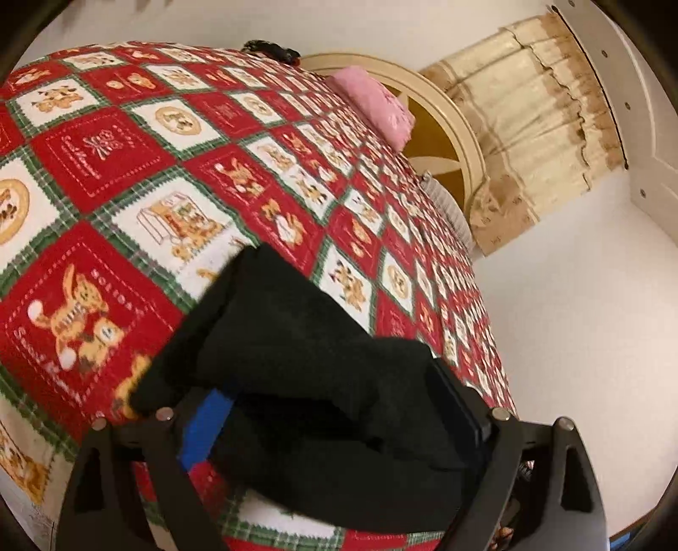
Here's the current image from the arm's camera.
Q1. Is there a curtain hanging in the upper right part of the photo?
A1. Yes, a beige curtain hangs there.

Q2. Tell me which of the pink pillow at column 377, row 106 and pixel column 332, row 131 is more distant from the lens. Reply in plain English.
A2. The pink pillow at column 377, row 106 is the farther one.

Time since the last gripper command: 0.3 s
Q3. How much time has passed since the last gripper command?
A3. 0.3 seconds

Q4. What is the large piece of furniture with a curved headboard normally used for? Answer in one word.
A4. Sleeping

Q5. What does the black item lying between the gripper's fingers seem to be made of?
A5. It seems to be made of soft fabric.

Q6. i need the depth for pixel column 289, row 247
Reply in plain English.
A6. Depth: 23.2 cm.

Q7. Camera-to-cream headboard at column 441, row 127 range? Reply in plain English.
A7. 138.3 cm.

